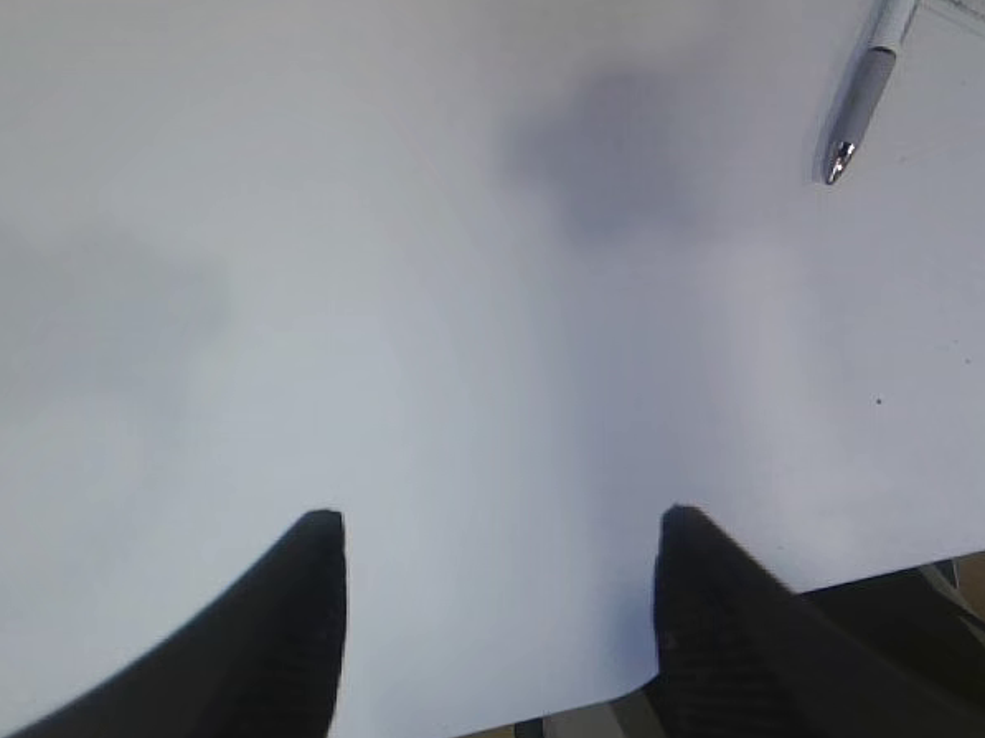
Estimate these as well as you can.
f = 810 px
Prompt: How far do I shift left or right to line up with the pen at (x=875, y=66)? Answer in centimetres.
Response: right: 15 centimetres

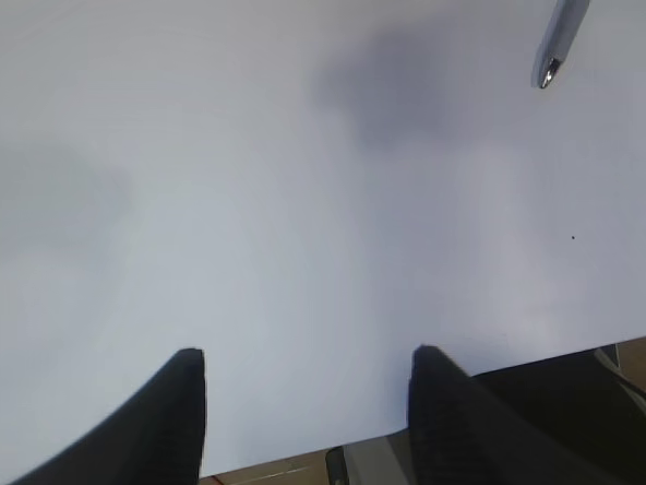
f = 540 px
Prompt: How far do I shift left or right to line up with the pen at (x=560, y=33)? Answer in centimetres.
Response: right: 15 centimetres

